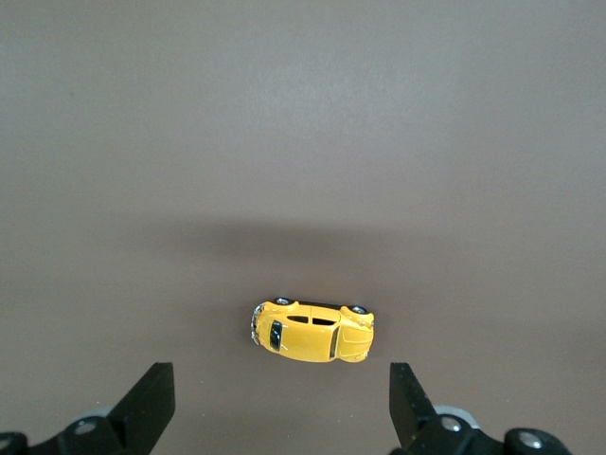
[INFO] depth reading for the surface at <26, 196> (mm): 318
[INFO] farther from viewpoint the surface at <138, 109> vs the surface at <554, 386>: surface at <554, 386>
[INFO] viewer distance to the surface at <342, 169> (mm): 316
[INFO] lens-to-surface at <173, 186> distance (mm): 317
[INFO] the surface at <8, 145> depth (mm): 309
